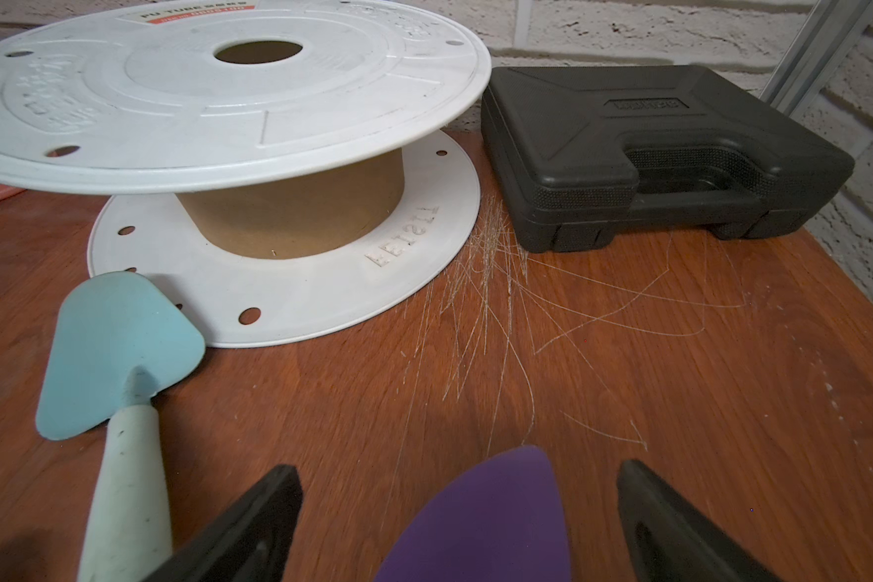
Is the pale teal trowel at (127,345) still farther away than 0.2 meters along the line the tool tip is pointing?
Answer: no
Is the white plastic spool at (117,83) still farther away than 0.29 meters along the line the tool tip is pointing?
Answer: no
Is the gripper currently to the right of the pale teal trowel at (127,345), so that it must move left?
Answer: yes
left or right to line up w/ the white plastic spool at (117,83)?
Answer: left
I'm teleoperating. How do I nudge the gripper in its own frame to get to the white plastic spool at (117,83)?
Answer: left by 0.183 meters; up by 0.102 meters; forward by 0.138 meters
